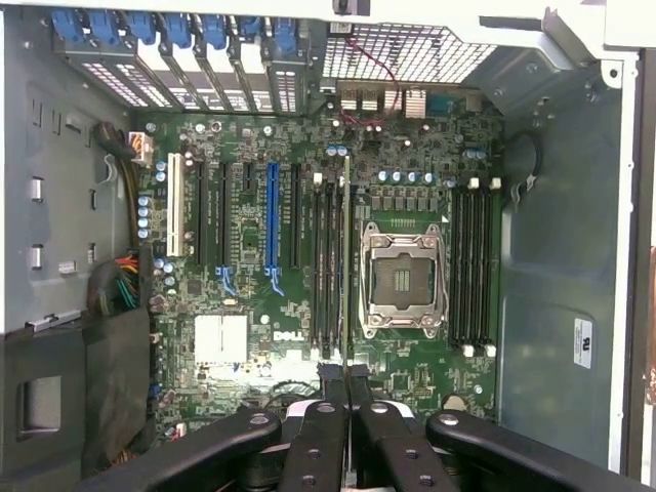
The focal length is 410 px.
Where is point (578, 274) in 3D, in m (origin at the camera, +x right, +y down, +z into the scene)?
(0.164, 0.015, 0.261)

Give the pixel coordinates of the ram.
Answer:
(346,256)

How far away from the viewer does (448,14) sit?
0.209 metres

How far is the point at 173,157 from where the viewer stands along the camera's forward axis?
33.3 centimetres

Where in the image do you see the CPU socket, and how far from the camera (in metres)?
(401, 278), 0.359 metres

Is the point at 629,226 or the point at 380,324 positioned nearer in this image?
the point at 629,226

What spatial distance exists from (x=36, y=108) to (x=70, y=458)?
0.653ft

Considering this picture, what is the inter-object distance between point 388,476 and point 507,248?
32.3cm

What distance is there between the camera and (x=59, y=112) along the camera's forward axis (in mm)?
245

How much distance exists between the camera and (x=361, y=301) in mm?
359

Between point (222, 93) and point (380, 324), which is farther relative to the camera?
point (380, 324)

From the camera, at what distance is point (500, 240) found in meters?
0.366

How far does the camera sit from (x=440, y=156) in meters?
0.361

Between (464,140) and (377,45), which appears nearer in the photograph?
(377,45)

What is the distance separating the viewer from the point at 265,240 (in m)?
0.351

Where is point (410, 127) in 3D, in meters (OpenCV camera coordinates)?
(0.074, -0.110, 0.359)

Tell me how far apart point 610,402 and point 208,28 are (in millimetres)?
307

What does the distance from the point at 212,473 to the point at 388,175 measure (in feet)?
1.000

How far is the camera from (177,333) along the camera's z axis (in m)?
0.350
